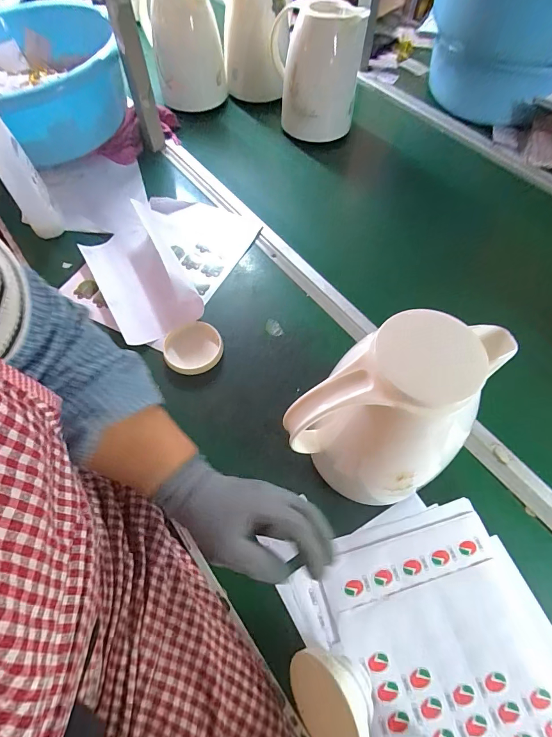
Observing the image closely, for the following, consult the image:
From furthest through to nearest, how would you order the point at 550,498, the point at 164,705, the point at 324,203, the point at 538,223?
the point at 324,203
the point at 538,223
the point at 550,498
the point at 164,705

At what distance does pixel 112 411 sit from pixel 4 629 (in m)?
0.17

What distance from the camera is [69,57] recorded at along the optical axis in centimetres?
68.2

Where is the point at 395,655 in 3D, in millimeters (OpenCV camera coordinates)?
(114, 274, 359)

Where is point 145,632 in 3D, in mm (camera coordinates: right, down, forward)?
(-110, 222, 316)

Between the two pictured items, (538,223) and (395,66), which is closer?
(538,223)

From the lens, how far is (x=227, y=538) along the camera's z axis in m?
0.31

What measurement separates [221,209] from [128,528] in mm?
513

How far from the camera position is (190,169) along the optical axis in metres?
0.68

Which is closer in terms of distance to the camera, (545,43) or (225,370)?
(225,370)

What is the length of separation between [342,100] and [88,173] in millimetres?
535

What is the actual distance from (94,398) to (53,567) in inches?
5.47

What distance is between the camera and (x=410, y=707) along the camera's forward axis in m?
0.34

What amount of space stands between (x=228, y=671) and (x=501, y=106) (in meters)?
1.14

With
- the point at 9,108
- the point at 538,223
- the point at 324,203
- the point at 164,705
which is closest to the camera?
the point at 164,705

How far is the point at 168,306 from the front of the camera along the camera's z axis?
0.54 metres

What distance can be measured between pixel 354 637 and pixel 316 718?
0.236 feet

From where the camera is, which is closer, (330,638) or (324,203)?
(330,638)

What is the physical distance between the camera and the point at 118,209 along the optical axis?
2.062 ft

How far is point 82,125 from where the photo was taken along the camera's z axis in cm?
64.5

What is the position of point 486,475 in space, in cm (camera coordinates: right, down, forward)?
(24.9, 12.7, 44.4)

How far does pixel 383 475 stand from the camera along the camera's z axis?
39.4 centimetres

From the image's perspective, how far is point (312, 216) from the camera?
2.687 ft
